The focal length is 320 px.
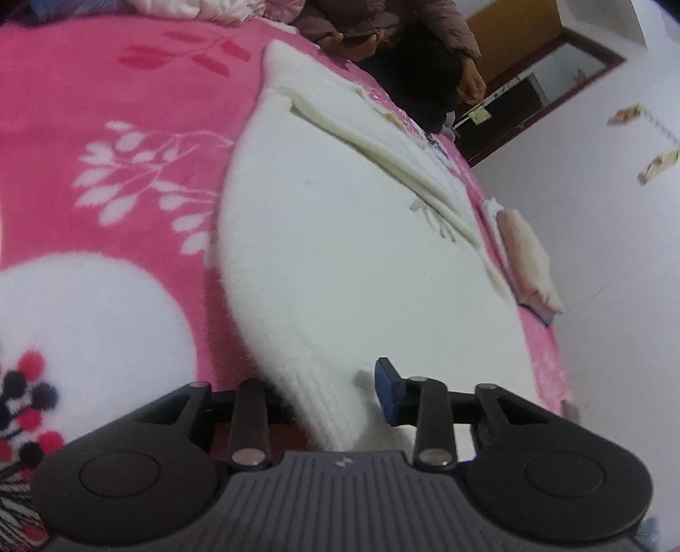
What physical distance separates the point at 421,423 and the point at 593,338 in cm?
157.6

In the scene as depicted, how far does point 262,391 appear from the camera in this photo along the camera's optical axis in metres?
0.10

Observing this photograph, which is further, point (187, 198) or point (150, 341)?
point (187, 198)

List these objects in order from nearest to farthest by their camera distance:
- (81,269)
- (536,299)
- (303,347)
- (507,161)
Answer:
(81,269) → (303,347) → (536,299) → (507,161)

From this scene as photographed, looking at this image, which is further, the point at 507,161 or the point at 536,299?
the point at 507,161

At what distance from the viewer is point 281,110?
0.851 feet

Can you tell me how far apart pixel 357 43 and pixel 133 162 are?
57.0 centimetres

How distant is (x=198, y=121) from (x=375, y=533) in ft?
0.80

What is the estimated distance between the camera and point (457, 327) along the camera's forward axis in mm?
283

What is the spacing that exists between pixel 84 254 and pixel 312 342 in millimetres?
114

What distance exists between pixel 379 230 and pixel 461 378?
14.3 centimetres

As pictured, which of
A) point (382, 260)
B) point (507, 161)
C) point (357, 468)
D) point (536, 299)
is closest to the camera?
point (357, 468)

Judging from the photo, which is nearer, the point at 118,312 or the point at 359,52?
the point at 118,312

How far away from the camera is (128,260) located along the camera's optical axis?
0.12 meters

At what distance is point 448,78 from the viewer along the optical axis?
0.65 meters

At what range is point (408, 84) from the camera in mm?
715

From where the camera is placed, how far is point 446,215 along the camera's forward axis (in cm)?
42.6

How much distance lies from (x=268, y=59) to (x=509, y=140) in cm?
211.4

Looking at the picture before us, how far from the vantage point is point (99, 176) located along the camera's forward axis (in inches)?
4.49

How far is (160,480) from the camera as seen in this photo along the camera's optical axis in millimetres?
47

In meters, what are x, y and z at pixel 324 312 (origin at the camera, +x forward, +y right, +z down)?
(0.173, -0.009, 0.011)

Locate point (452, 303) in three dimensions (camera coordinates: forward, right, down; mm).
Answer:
(302, 110, 12)

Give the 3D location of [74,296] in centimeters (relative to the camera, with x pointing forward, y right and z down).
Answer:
(9.0, -10.4, 0.2)
